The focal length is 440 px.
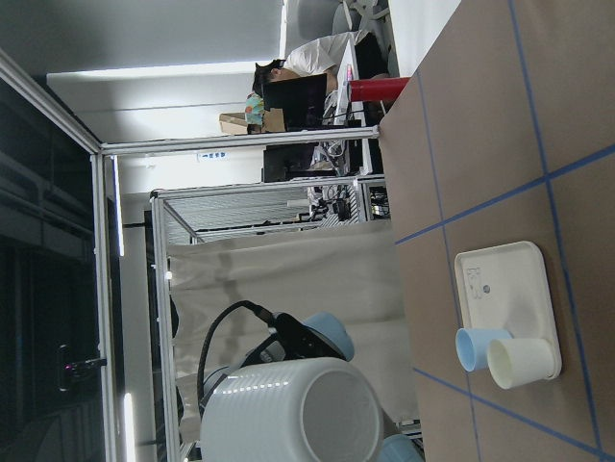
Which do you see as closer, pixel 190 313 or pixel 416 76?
pixel 416 76

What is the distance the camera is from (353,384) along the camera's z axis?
33.7cm

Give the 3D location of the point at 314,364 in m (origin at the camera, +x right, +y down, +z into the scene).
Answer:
(0.005, 0.102, 0.335)

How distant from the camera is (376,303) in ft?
6.548

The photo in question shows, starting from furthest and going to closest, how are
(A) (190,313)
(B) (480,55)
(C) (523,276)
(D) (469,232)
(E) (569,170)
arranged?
(A) (190,313) → (D) (469,232) → (B) (480,55) → (C) (523,276) → (E) (569,170)

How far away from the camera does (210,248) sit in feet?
6.497

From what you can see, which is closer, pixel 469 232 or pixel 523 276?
pixel 523 276

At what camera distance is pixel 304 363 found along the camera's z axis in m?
0.341

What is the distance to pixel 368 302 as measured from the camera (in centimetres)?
199.5

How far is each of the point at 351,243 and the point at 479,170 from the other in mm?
1171

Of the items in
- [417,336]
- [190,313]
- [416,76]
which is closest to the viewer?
[416,76]

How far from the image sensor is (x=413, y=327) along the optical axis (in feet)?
4.411

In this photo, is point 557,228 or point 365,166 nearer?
point 557,228

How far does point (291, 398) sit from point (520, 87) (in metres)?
0.639

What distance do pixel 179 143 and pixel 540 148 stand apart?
1.080 meters

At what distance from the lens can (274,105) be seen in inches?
88.27

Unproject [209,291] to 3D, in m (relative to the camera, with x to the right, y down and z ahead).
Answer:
(-0.438, 0.271, 1.956)

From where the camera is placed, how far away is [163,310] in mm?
1912

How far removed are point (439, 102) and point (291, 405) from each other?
87.8 cm

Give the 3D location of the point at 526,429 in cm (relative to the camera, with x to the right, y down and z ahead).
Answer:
(38.9, 35.8, 79.3)

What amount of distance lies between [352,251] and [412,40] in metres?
0.945

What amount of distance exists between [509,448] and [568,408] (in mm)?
238

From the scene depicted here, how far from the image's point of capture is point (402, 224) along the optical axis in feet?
4.484
